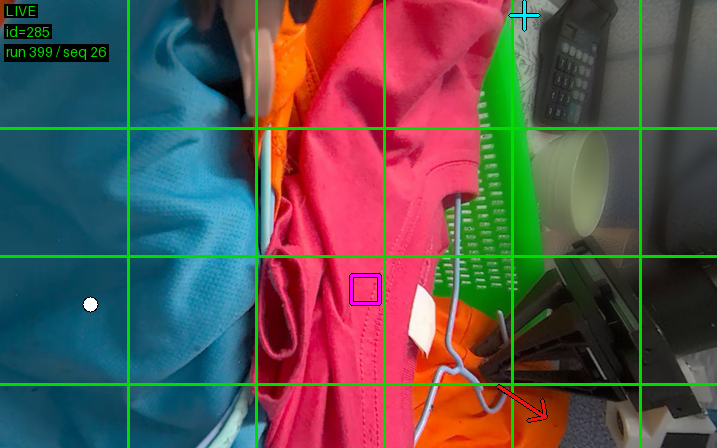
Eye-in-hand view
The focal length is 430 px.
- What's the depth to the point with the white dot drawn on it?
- ~5.4 inches.
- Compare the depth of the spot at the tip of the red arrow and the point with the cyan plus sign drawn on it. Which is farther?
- The point with the cyan plus sign drawn on it.
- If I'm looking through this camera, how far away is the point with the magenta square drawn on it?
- ~6.3 inches.
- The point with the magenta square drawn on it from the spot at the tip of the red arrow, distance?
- ~10.1 inches.
